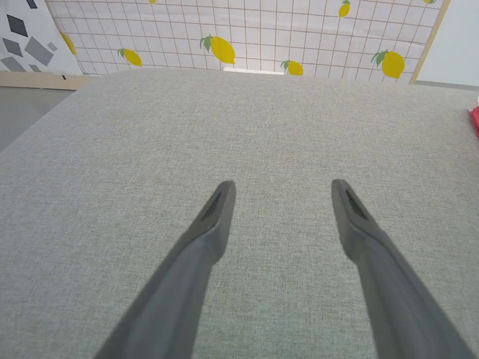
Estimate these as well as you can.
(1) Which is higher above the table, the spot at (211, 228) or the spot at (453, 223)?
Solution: The spot at (211, 228).
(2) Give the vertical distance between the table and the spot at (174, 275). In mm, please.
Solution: About 104 millimetres.
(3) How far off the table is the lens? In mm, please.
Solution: About 172 millimetres.
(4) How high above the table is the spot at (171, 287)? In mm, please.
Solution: About 105 millimetres.
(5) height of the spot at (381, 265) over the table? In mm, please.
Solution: About 106 millimetres.
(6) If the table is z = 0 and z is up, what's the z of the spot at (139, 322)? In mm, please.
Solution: About 109 millimetres.
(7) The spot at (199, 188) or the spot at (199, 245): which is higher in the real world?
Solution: The spot at (199, 245).
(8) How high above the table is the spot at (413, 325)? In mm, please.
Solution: About 111 millimetres.
